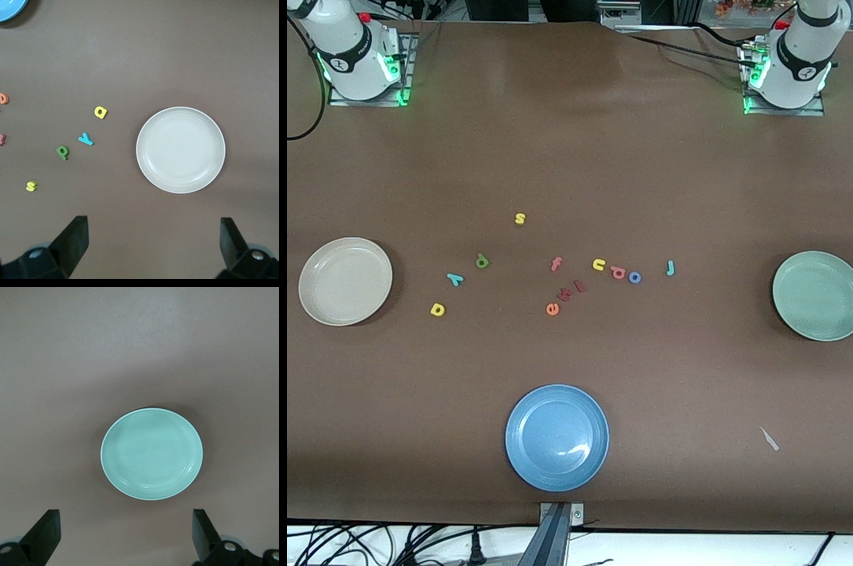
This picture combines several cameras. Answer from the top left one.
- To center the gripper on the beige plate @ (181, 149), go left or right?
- right
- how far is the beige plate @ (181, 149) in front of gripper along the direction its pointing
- ~360 millimeters
